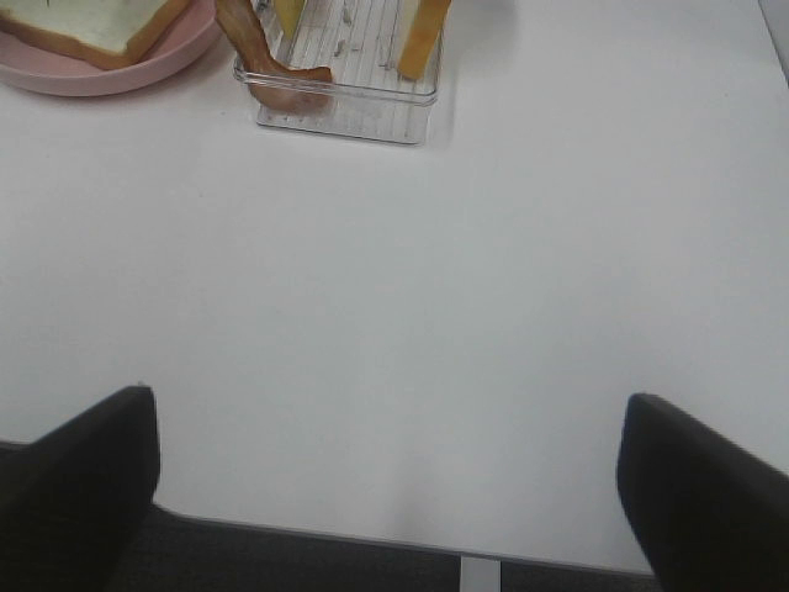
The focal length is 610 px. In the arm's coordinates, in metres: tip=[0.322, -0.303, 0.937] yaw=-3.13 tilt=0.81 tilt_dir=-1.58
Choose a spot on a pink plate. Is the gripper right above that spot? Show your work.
Pink plate: pixel (31, 68)
Where the gripper would land: (377, 514)
Offset right in the picture: about -0.244 m
Offset up in the picture: about 0.295 m
Picture right, in the arm's axes = (cos(yaw), sin(yaw)) = (cos(-3.13), sin(-3.13)) = (-1.000, -0.012)
Picture up, in the arm's axes = (-sin(yaw), cos(yaw)) = (0.012, -1.000)
Move = offset right * picture right + offset up * picture up = -0.244 * (-1.000, -0.012) + 0.295 * (0.012, -1.000) = (0.248, -0.292) m
Target = tip + move = (0.322, -0.303) + (0.248, -0.292) = (0.570, -0.595) m
Length of the move = sqrt(0.248^2 + (-0.292)^2) = 0.383 m
Lined up (within 0.02 m)? 0.383 >= 0.02, so no
